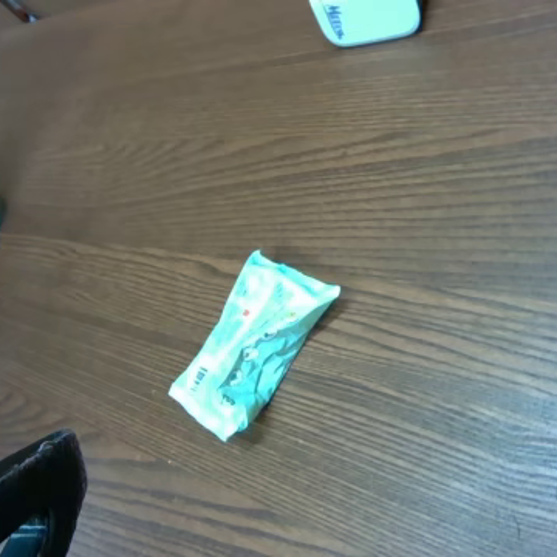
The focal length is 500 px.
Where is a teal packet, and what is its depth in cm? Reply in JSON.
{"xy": [225, 387], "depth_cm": 33.0}
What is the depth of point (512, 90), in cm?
35.0
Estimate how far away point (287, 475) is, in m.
0.322
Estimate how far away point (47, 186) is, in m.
0.607
